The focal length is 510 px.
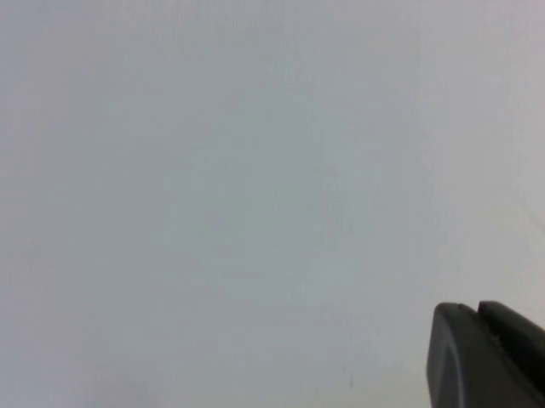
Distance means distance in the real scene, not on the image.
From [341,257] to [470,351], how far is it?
0.452m

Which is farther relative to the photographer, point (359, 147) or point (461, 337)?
point (359, 147)

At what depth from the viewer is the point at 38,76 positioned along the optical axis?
53.0 centimetres

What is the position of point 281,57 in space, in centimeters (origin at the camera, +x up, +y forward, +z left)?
(15.5, 51.4, -1.2)

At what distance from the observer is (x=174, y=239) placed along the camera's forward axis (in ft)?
1.785

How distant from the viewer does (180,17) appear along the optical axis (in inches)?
20.23

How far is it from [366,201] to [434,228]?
0.074m

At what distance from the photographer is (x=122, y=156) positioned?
21.11 inches

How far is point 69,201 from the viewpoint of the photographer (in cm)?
54.5

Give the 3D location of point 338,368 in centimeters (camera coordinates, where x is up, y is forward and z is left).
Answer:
(-16.8, 55.4, -7.4)

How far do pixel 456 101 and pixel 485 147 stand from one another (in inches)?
2.14

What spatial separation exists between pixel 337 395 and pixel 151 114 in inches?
14.12

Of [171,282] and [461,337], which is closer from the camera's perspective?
[461,337]

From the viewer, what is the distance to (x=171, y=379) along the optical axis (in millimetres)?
564

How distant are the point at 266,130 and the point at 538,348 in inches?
17.78

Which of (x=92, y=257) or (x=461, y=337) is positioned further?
(x=92, y=257)

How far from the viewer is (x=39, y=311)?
1.846 ft

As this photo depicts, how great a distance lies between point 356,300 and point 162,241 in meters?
0.214

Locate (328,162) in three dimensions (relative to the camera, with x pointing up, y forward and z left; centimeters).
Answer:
(5.0, 52.5, -6.0)

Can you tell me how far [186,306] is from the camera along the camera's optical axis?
21.76 inches

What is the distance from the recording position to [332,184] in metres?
0.527
